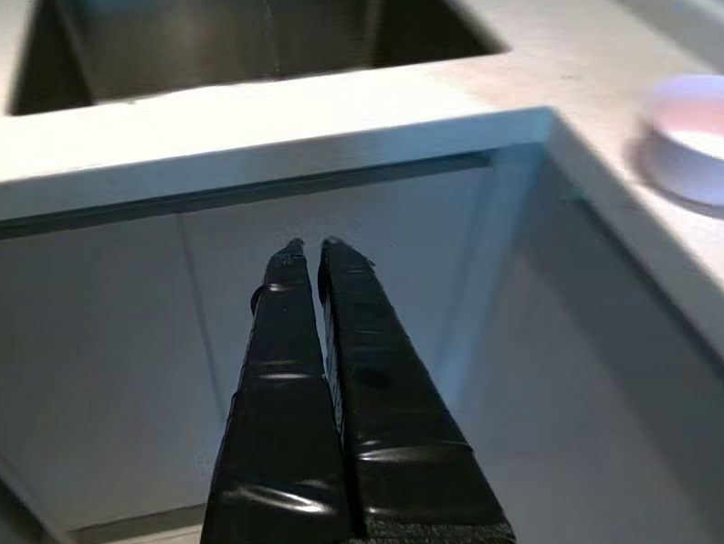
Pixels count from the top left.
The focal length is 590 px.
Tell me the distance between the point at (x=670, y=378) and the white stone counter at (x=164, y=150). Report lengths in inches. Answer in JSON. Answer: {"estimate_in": 17.6}
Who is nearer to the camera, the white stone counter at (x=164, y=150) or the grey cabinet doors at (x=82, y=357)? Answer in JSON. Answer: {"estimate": "white stone counter"}
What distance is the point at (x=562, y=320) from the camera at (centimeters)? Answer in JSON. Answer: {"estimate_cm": 63.5}
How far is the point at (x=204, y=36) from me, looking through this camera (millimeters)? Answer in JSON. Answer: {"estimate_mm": 891}
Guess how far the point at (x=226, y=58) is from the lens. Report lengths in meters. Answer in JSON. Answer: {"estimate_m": 0.924}
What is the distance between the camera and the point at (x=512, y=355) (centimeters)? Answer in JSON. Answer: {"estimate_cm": 75.1}
